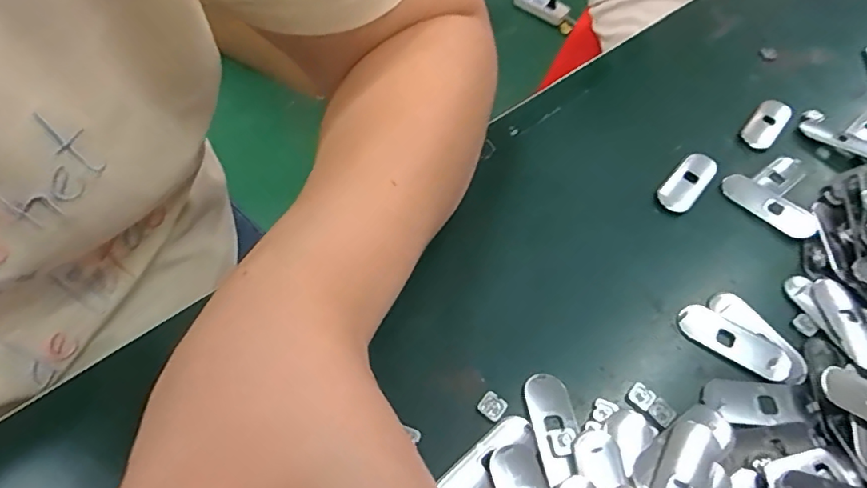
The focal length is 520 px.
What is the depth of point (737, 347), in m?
0.240
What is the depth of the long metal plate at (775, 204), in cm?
29.0
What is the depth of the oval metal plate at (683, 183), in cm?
29.6
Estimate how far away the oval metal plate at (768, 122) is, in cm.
32.6
